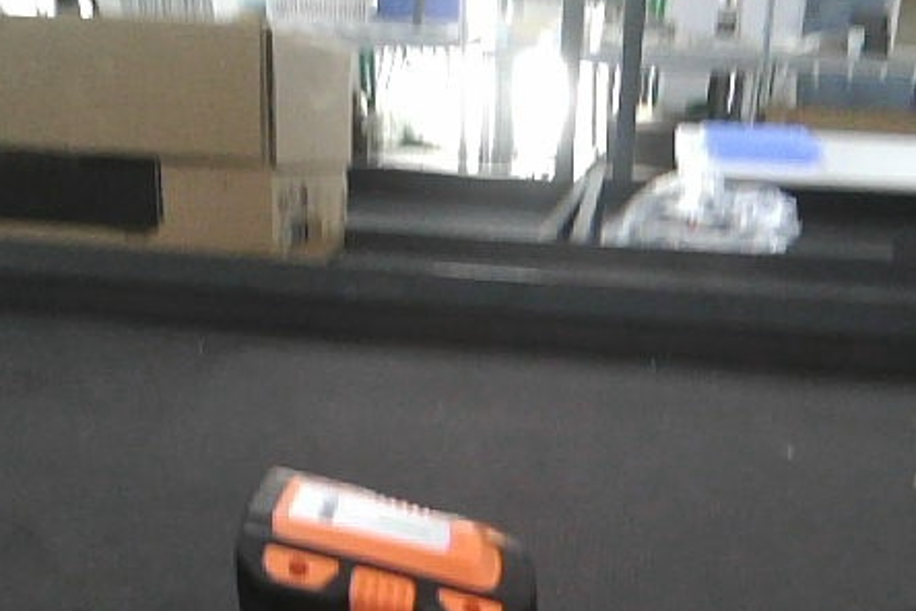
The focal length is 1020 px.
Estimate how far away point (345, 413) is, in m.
0.851
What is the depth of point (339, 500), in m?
0.349
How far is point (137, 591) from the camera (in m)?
0.613
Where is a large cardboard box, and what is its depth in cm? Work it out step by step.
Position in the image: (238, 93)
Endpoints: (103, 152), (110, 22)
Apparent span = √((110 − 103)² + (152 − 22)²) = 130 px
Physical span ≈ 12.0 cm
Distance = focal length × physical span ÷ apparent span = 1020 × 12.0 ÷ 130 = 94.2 cm
